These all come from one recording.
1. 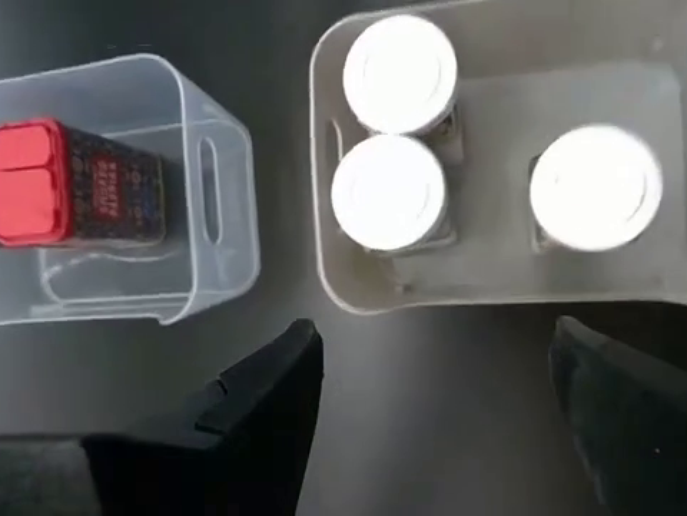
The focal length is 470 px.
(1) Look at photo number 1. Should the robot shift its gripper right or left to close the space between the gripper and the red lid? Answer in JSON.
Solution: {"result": "left"}
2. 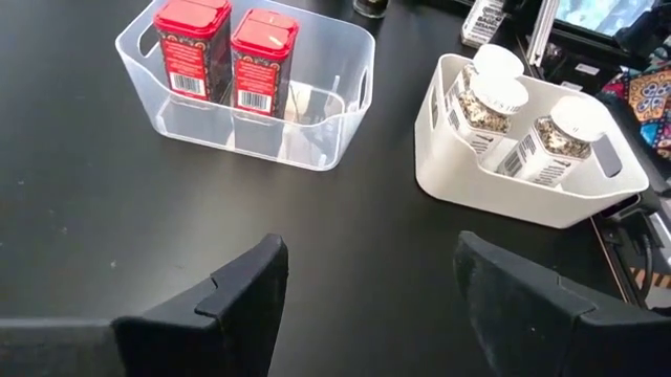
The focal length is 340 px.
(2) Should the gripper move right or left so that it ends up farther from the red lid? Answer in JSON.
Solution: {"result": "right"}
